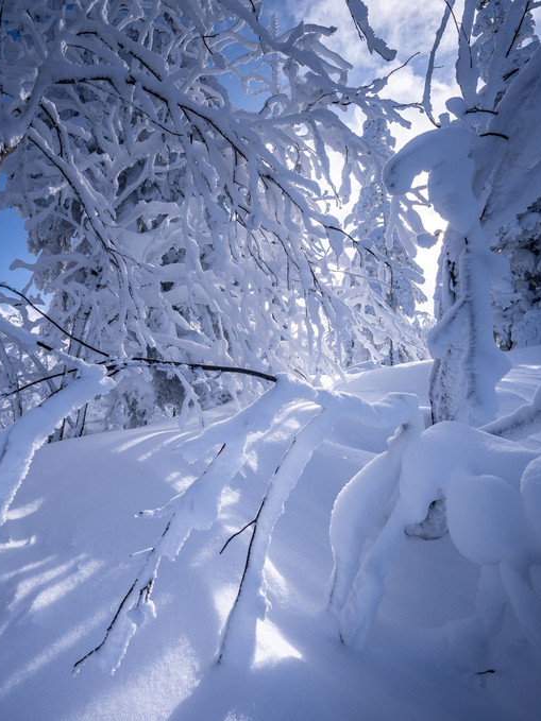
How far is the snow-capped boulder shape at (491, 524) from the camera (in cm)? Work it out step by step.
Edge pixels: (486, 475), (486, 565)
Real span ≈ 26.0 cm
Span in pixels = 565 − 475 = 90 px
Focal length ≈ 350 px
Distance = focal length × real span / span in pixels = 350 × 26.0 / 90 = 101.1 cm
